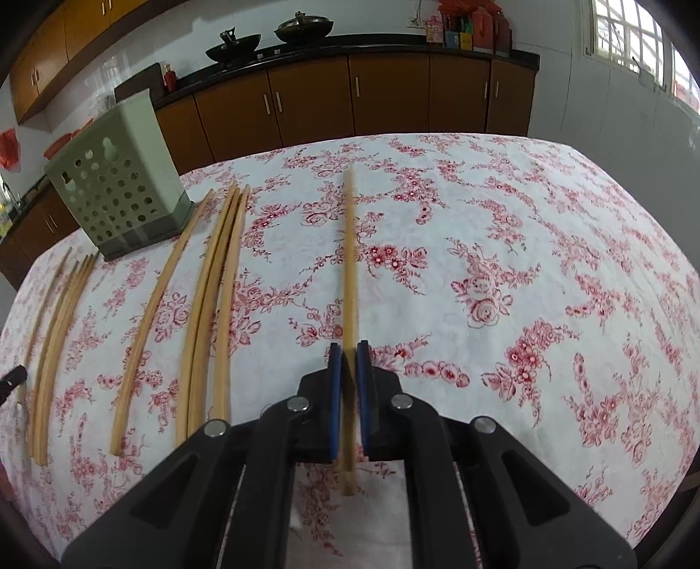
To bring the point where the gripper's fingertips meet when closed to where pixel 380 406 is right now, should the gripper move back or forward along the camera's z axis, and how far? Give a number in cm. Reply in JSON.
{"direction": "back", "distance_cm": 5.7}

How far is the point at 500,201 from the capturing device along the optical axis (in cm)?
20.9

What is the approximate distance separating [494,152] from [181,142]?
1421 millimetres

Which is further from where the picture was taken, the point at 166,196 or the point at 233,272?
the point at 166,196

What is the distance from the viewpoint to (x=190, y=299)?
165 millimetres

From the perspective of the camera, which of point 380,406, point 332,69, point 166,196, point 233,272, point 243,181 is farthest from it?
point 332,69

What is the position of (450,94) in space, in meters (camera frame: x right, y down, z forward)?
(0.545, -1.022, 1.091)

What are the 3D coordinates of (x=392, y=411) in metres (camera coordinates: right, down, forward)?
(0.012, 0.035, 0.068)

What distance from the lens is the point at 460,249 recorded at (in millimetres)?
172

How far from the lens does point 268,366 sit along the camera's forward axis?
131 mm

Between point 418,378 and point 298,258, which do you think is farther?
point 298,258

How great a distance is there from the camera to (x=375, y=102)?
1110 mm

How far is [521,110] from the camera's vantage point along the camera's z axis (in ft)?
3.752

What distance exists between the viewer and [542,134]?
3.770ft

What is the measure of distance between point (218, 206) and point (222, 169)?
102 mm

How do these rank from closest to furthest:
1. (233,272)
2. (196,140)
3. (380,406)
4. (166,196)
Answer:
(380,406), (233,272), (166,196), (196,140)

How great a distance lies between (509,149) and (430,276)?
29.8 centimetres

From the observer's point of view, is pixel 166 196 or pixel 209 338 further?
pixel 166 196

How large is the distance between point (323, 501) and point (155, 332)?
0.149 meters

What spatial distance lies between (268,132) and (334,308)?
1.320 meters

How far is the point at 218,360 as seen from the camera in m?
0.131

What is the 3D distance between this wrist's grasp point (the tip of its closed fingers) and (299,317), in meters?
0.039

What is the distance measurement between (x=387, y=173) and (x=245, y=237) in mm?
148

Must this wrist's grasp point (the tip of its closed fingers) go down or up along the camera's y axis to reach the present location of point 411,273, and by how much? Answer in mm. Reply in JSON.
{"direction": "up", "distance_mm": 44}

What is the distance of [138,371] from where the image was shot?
13.0cm

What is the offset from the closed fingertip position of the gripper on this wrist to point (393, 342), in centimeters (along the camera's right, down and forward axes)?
(2.2, -0.8, 0.4)

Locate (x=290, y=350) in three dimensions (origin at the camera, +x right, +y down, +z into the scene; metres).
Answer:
(-0.030, 0.034, 0.136)
